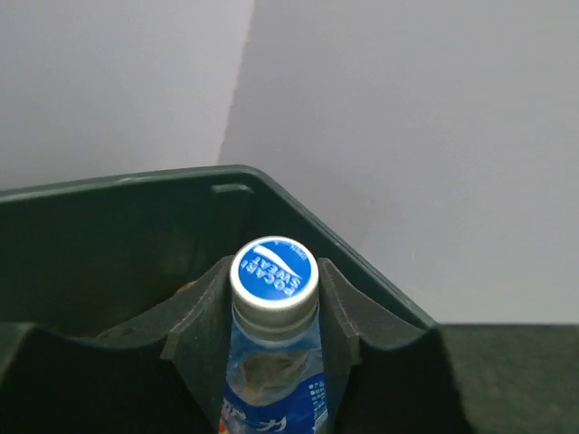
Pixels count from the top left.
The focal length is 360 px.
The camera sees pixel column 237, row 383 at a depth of 13.3 cm.
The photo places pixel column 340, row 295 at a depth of 10.1 cm.
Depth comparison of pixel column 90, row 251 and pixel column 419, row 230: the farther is pixel column 419, row 230.
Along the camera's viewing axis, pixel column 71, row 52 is 22.3 cm out.
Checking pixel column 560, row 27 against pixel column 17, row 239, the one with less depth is pixel column 17, row 239.
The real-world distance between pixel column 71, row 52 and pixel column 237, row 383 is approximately 22.5 cm.
